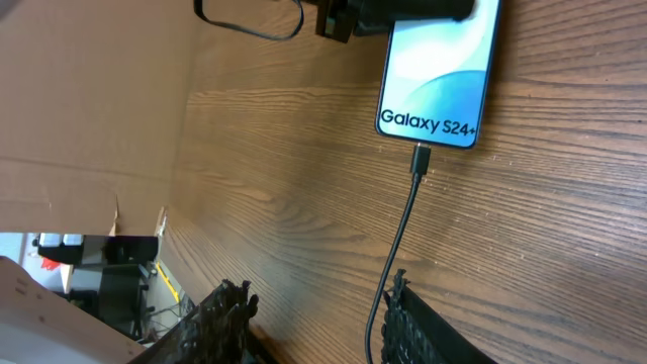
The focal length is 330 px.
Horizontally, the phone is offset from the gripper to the right.
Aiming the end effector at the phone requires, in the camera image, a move up.
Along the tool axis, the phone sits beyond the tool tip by 187mm.
